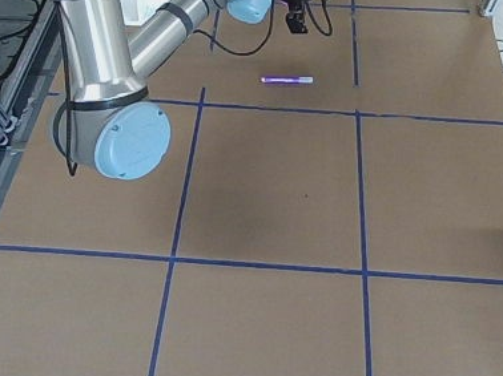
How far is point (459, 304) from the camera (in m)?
0.973
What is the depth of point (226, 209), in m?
1.087
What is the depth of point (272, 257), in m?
1.025
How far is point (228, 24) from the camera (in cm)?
142.3
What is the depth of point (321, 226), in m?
1.063
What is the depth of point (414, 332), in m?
0.941
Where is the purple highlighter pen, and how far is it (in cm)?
(268, 79), 129.5 cm
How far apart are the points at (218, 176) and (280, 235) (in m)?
0.201
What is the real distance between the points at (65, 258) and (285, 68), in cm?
70.6
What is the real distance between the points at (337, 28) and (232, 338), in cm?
86.7
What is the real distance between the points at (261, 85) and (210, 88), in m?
0.133
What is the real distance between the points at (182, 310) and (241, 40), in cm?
74.0
